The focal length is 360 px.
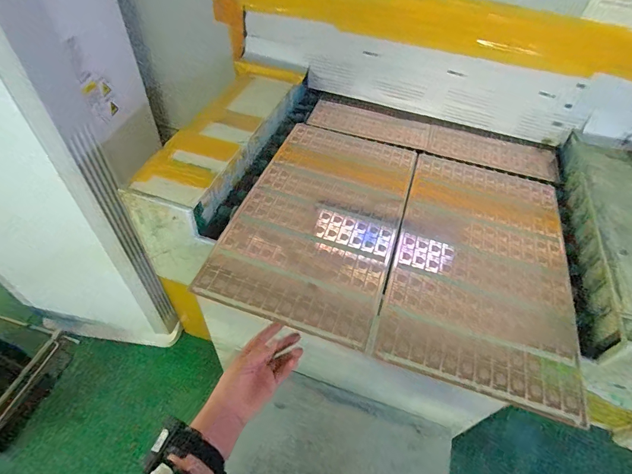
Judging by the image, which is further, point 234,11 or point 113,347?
point 113,347

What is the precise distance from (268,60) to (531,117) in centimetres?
71.6

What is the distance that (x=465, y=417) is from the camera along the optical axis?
93.8cm

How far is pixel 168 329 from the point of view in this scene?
5.066ft

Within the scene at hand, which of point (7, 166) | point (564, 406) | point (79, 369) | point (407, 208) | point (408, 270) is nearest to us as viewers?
point (564, 406)

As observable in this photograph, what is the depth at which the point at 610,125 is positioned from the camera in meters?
0.85

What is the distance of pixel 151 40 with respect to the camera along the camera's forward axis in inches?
39.92

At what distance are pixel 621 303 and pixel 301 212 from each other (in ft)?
1.81

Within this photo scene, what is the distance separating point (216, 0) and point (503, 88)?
772mm

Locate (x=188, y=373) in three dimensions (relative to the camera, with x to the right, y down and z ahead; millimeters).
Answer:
(-564, 603, 1599)

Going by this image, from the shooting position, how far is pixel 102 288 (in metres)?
1.45

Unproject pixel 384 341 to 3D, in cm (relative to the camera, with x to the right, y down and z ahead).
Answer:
(10.6, 16.4, 56.5)

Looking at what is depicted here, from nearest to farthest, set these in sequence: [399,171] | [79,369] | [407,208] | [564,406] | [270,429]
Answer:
[564,406], [407,208], [399,171], [270,429], [79,369]

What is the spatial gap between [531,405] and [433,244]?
0.30m

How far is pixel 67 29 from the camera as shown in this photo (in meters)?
0.83

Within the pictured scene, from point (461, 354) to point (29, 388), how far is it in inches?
60.57

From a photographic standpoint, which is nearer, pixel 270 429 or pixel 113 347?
pixel 270 429

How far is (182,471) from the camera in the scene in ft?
1.42

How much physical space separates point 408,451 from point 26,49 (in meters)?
1.24

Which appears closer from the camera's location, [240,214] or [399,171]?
[240,214]

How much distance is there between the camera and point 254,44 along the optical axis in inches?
39.53

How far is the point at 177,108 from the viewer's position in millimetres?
1122

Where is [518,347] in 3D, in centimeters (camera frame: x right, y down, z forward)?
(31.8, 17.4, 56.8)
